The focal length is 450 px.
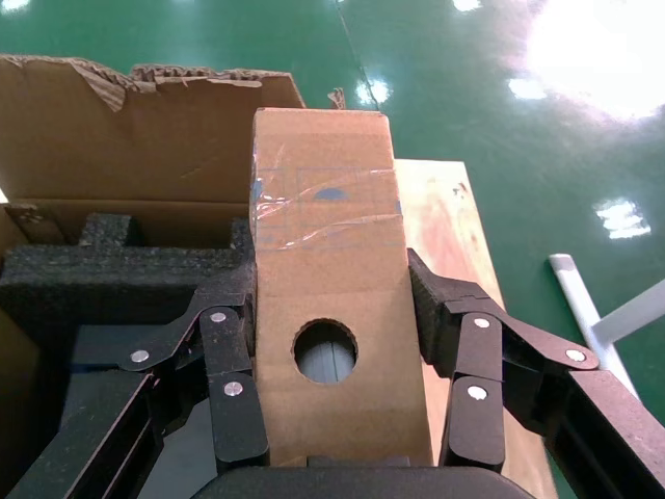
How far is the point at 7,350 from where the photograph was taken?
0.40 meters

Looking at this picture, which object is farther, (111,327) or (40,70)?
(111,327)

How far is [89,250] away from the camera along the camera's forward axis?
401 millimetres

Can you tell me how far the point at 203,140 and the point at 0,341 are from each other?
26.0 cm

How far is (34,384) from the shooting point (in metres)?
0.45

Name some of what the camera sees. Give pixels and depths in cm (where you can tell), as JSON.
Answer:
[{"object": "open carton", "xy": [122, 109], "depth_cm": 34.9}, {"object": "box", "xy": [325, 234]}, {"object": "green floor", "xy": [527, 115]}]

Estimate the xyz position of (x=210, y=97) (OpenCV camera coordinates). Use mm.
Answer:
(-98, -121, 357)

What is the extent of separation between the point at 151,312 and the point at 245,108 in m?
0.21

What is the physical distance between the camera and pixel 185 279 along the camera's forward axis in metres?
0.41

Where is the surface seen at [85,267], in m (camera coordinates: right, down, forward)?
(-0.221, 0.016, 0.391)

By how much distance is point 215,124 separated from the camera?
378 millimetres

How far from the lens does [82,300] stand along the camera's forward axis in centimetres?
40.1

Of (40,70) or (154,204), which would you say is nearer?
(40,70)

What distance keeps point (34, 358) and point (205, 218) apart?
230 millimetres

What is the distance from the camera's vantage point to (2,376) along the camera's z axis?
39.1 cm

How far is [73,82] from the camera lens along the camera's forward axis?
1.063 ft

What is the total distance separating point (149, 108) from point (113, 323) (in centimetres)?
21.5
